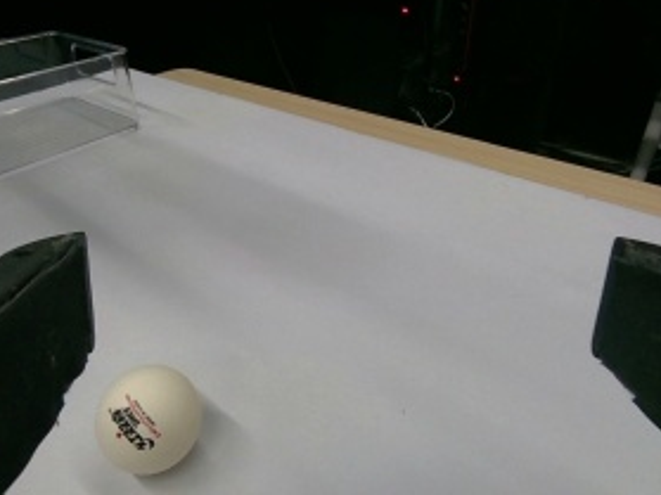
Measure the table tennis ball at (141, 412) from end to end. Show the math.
Real size ≈ 3.7 cm
Edge pixels: (114, 385), (184, 455)
Size in the image = √((184 − 114)² + (455 − 385)²) = 99 px
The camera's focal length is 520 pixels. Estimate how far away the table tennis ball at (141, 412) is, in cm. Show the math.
Depth = focal length × real size / size in the image = 520 × 3.7 / 99 = 19.4 cm
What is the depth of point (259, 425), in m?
0.22
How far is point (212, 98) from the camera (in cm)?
60.5
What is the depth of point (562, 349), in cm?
25.3
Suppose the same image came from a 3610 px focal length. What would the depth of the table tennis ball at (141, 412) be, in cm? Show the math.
Depth = focal length × real size / size in the image = 3610 × 3.7 / 99 = 134.9 cm
